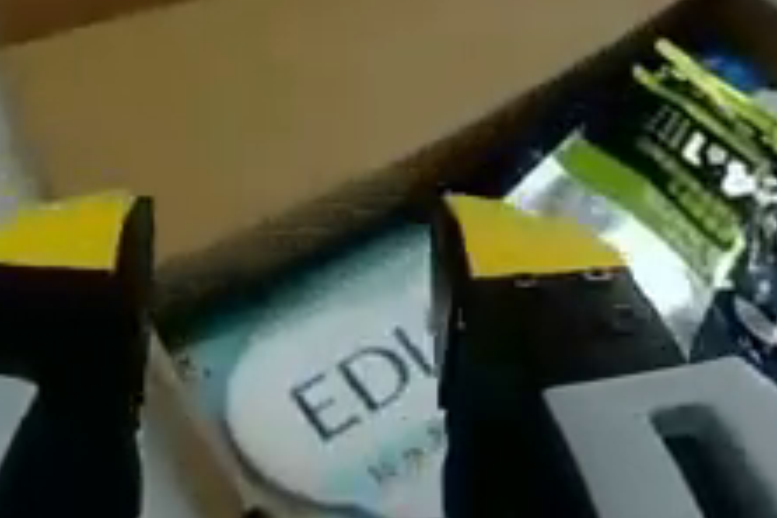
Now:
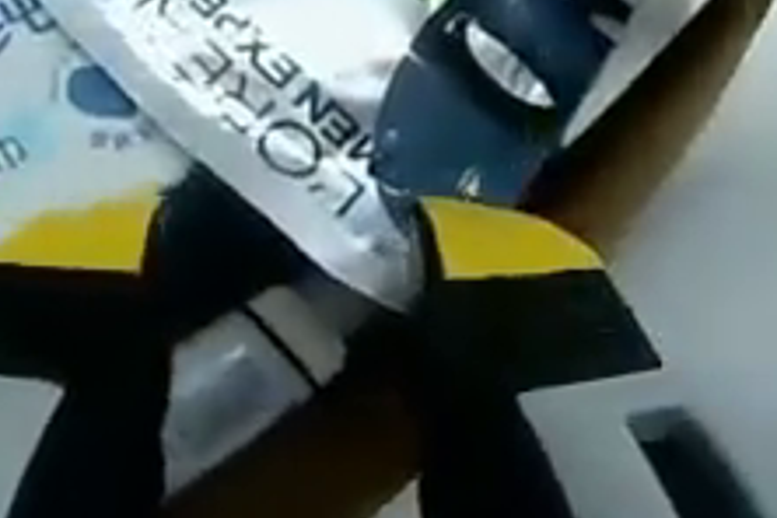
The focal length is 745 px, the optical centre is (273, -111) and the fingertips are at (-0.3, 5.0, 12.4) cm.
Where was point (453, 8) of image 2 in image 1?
[726, 287]
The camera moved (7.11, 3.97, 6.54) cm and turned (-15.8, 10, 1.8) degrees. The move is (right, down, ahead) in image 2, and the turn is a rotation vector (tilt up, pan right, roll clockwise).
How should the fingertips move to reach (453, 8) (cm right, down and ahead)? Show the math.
Match in image 1: (726, 287)
Lens distortion: too large to triangulate
Depth by eye ≈ 16.4 cm
Right of the camera ≈ 4.1 cm
Down from the camera ≈ 2.7 cm
From the fingertips = (right, down, depth) - fingertips = (4.1, 2.7, 16.4) - (-0.3, 5.0, 12.4) = (4.4, -2.3, 4.0) cm
If I closed now, would that point be between the fingertips? no
